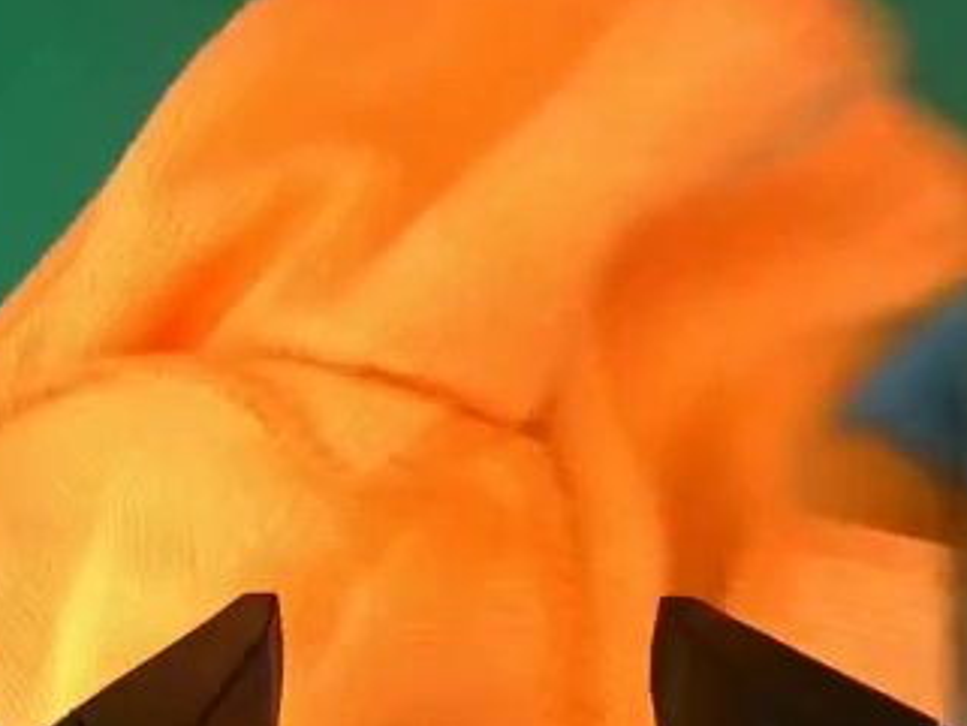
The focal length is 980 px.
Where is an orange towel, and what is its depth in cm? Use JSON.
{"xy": [417, 359], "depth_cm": 14.6}
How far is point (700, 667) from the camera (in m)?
0.089
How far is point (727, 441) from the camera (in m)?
0.149
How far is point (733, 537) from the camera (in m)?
0.149
